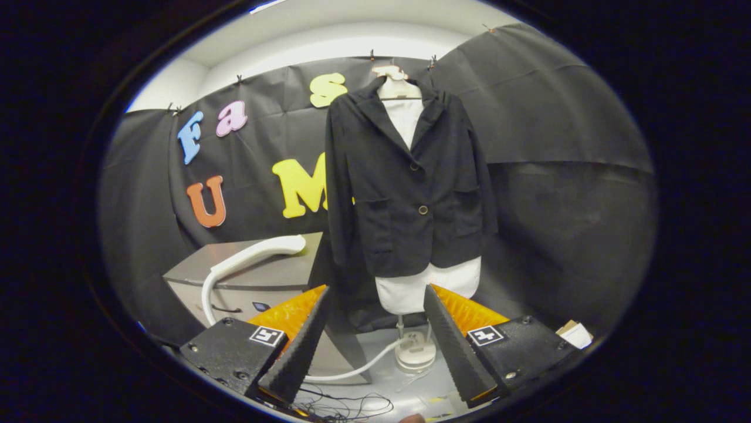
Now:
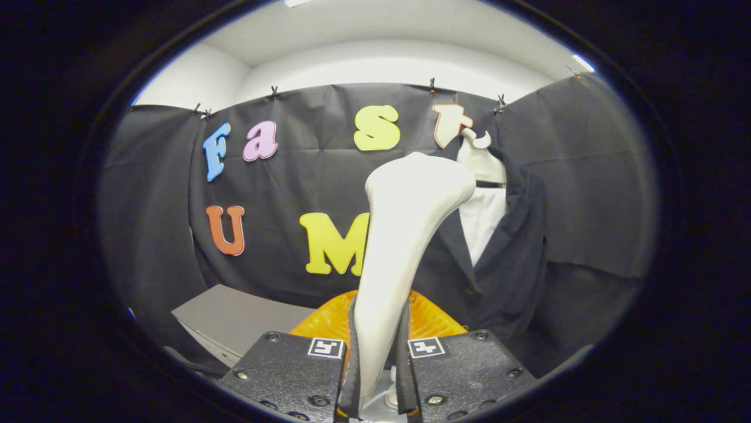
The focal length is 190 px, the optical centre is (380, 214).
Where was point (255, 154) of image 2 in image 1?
[227, 129]
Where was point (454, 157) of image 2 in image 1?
[379, 88]
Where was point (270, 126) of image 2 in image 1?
[238, 104]
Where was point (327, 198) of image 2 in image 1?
[293, 146]
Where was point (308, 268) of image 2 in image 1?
[286, 213]
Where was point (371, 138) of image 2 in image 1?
[324, 97]
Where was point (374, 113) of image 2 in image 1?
[324, 79]
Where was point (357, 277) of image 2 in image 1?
[327, 211]
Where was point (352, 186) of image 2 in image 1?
[313, 133]
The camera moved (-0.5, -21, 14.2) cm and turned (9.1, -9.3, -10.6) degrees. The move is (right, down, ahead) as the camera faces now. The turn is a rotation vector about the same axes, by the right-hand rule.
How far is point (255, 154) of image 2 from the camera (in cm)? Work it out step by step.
Same point in image 1: (227, 129)
Lens distortion: too large to triangulate
Estimated depth ~ 68.3 cm
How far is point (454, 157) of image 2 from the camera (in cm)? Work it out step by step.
Same point in image 1: (379, 88)
Lens distortion: too large to triangulate
Estimated depth ~ 36.5 cm
